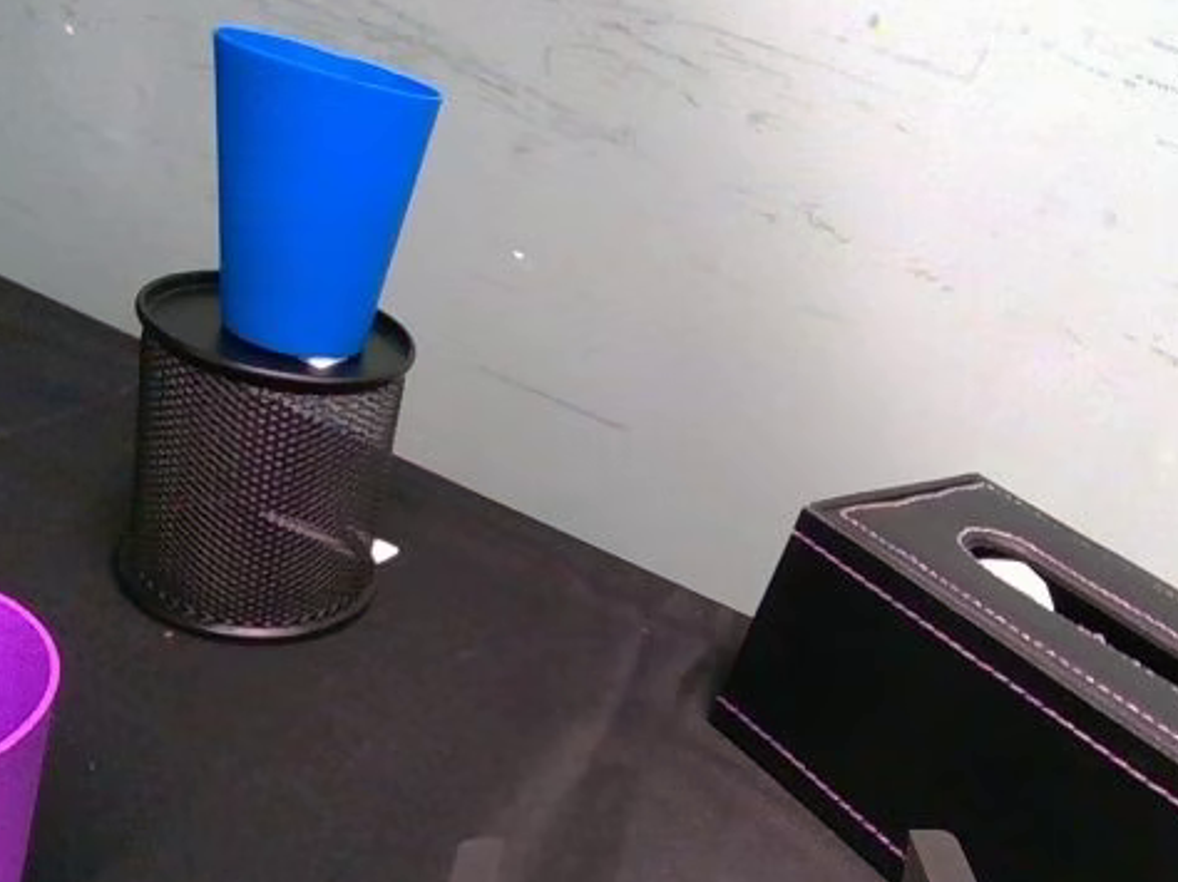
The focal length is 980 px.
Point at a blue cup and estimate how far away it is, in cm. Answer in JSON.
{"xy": [324, 130], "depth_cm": 25.7}
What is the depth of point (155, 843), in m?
0.248
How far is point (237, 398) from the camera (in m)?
0.281
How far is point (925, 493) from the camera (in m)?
0.381
